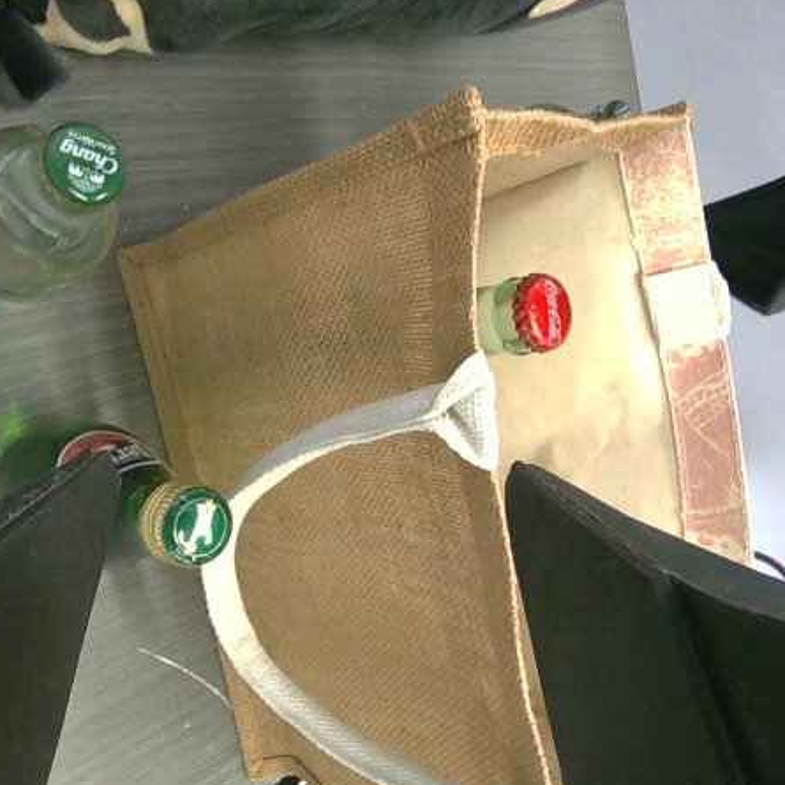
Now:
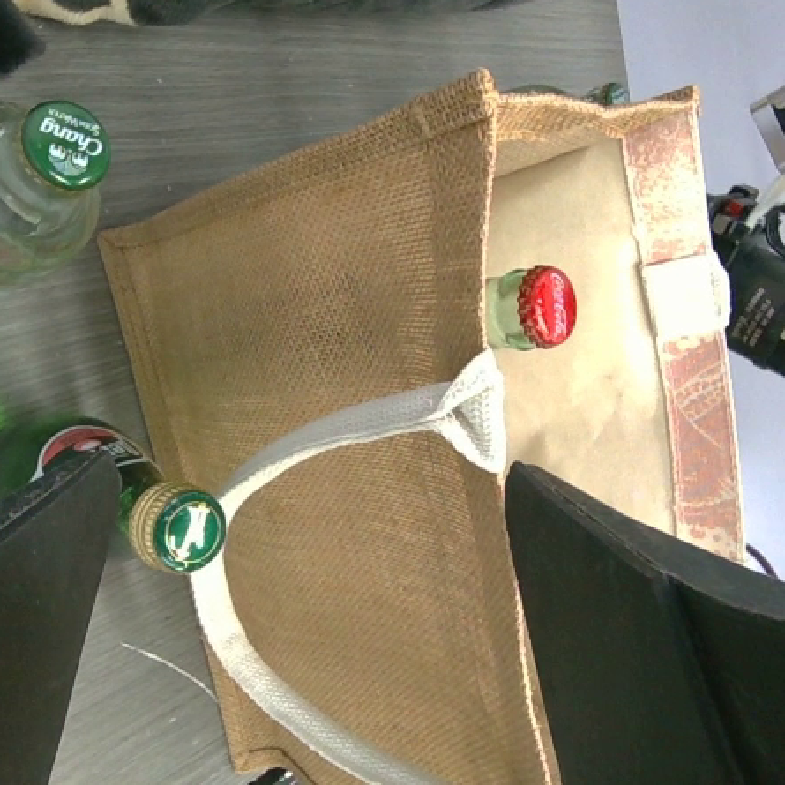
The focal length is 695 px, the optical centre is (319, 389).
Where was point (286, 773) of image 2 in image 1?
[300, 782]
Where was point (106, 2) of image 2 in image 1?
[126, 33]
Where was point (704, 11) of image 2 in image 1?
[715, 30]
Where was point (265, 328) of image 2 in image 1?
[275, 338]
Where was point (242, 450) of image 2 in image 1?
[254, 458]
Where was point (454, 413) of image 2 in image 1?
[448, 413]
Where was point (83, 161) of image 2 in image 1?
[100, 179]
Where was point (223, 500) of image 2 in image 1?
[232, 501]
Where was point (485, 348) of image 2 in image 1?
[477, 350]
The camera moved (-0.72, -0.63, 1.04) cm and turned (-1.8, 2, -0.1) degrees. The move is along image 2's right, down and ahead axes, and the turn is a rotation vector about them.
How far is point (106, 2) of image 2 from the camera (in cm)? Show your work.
In image 1: (126, 33)
Lens distortion: small
With the camera's turn undone = (126, 33) rotated by (1.8, -2, 0.1) degrees = (97, 1)
Disparity in x = 97 - 106 = -9 px, too small to triangulate
Estimated depth ~ 34.0 cm
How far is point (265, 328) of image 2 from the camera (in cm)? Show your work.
In image 1: (275, 338)
Lens distortion: small
With the camera's turn undone = (275, 338) rotated by (1.8, -2, 0.1) degrees = (251, 316)
Disparity in x = 251 - 265 = -14 px
Pixels from centre = 251 - 319 = -68 px
Depth = (focal length * move right - pixels from centre * move ahead) / disparity = (695 * (-0.72) - (-68) * 1.04) / (-14) = (-500.4 - (-70.72)) / (-14) = -429.68 / (-14) = 30.7 cm
